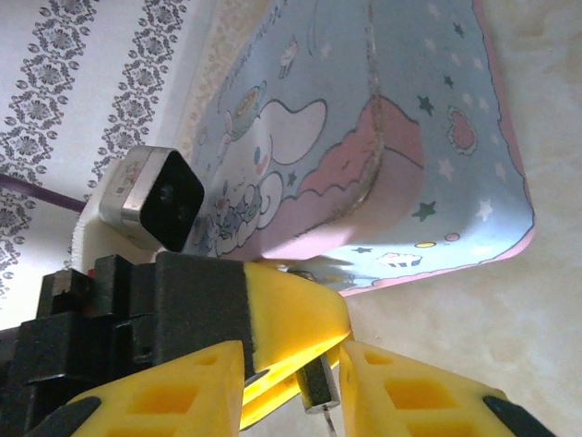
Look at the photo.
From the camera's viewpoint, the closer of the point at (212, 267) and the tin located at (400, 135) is the tin located at (400, 135).
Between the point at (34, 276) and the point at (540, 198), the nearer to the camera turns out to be the point at (540, 198).
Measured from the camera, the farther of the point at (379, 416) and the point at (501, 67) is the point at (501, 67).
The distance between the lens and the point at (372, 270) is 132 mm.
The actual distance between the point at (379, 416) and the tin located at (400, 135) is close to 64 mm.
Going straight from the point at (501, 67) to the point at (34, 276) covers 702 mm.
